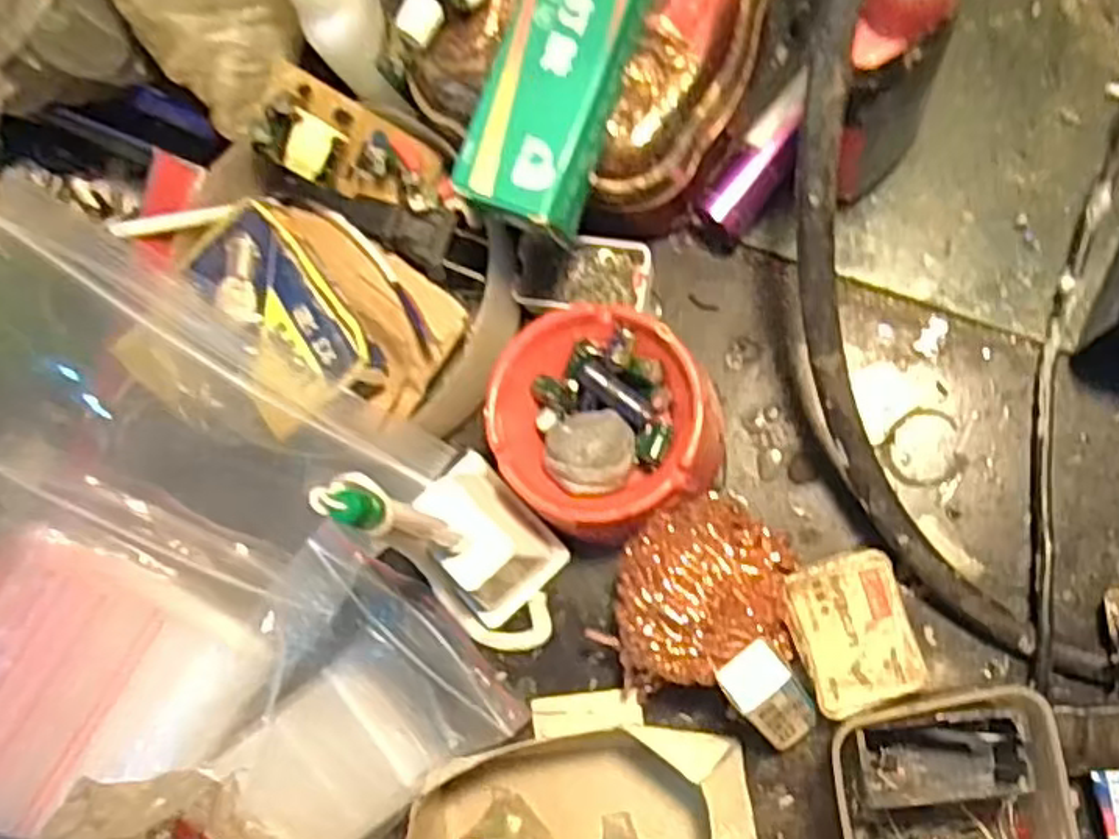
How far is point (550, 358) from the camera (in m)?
0.308
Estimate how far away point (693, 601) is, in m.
0.296
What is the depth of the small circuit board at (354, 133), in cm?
34.4
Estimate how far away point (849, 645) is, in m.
0.321
